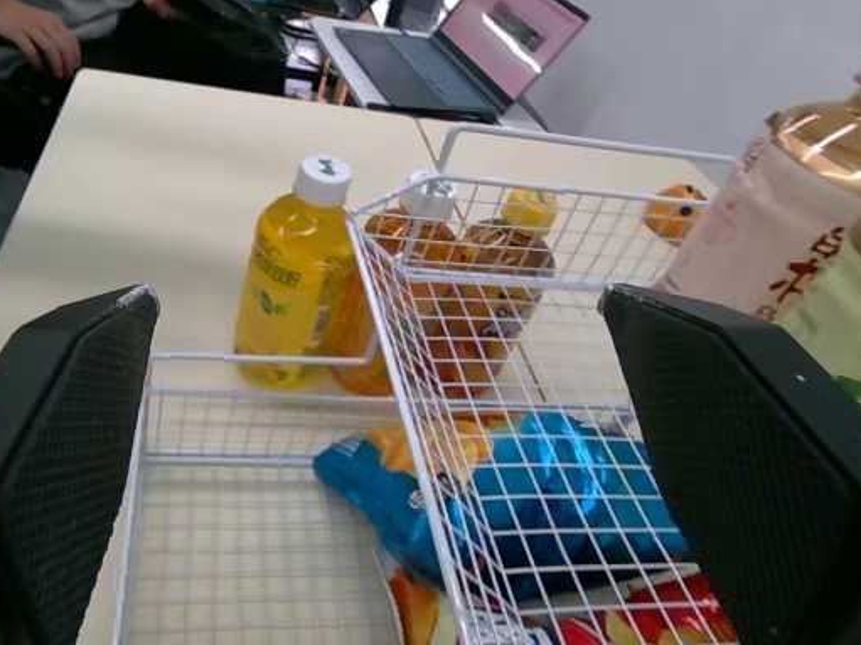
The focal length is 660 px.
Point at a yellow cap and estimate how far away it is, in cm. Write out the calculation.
Pixel: (528, 207)
Edge pixels: (505, 203), (556, 216)
Apparent size = √((556 − 505)² + (216 − 203)²) = 53 px
True size ≈ 2.9 cm
Depth = focal length × true size / apparent size = 660 × 2.9 / 53 = 36.1 cm
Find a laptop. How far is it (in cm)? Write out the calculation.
Pixel: (509, 26)
Edge pixels: (380, 89), (570, 3)
Apparent size = √((570 − 380)² + (89 − 3)²) = 209 px
True size ≈ 35.5 cm
Depth = focal length × true size / apparent size = 660 × 35.5 / 209 = 112.1 cm
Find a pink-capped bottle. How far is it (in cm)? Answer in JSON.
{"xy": [779, 219], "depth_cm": 22.0}
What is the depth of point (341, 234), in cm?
36.1
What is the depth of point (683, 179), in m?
0.779
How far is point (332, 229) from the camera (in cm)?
36.0
